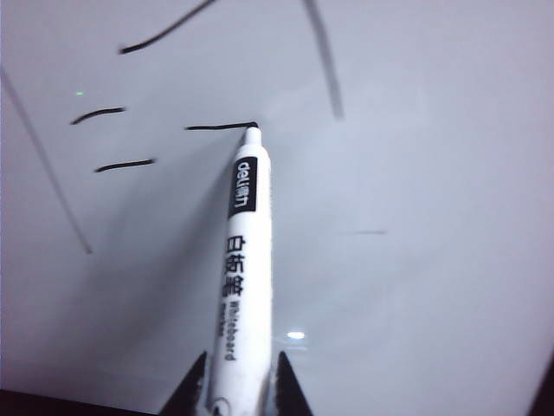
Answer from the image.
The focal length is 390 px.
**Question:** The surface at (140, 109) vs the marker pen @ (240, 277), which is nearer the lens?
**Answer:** The marker pen @ (240, 277)

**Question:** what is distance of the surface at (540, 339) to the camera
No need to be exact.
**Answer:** 23 centimetres

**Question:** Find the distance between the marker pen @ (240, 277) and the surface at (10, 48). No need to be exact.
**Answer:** 16 centimetres

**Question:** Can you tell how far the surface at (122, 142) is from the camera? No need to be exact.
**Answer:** 20 centimetres

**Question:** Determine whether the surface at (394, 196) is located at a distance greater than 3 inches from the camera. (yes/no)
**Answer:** Yes

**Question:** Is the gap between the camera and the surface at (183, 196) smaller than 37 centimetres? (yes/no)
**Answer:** Yes

